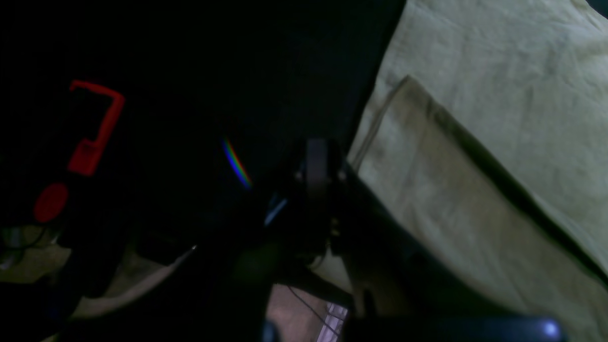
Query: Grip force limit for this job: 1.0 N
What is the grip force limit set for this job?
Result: 1.0 N
Query: depth of the point seen at column 213, row 62
Result: 7.4 inches or so.
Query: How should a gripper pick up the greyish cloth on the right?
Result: Pinch it gently by an edge or fold and lift it slowly.
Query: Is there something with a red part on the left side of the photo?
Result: Yes, there is
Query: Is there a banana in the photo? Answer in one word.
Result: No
Query: Please tell me the depth of the point seen at column 490, row 138 as seen from the camera.
Result: 8.0 inches, roughly.
